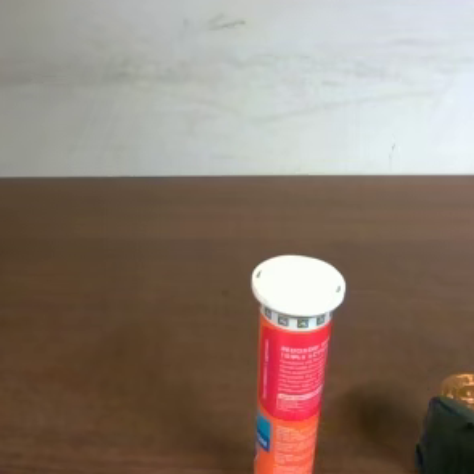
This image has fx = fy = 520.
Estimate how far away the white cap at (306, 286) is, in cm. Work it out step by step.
Physical size ≈ 3.2 cm
Opposite edges: (253, 286), (344, 286)
Size in the image = 344 - 253 = 91 px
Distance from the camera = focal length · physical size / size in the image = 520 · 3.2 / 91 = 18.3 cm
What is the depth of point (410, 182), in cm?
58.2
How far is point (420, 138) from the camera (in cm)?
57.5
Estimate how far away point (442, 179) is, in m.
0.581
